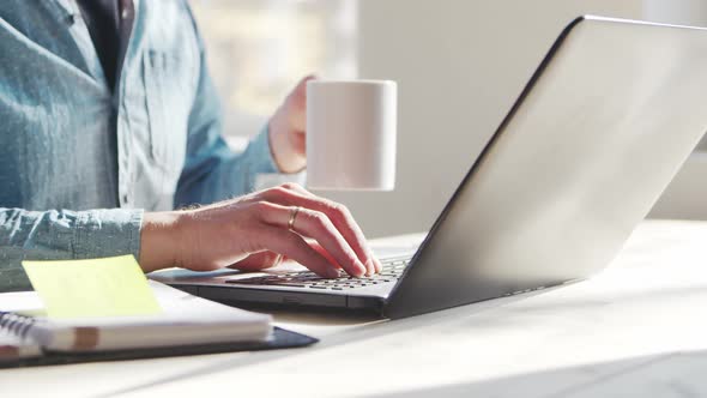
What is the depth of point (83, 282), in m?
0.871
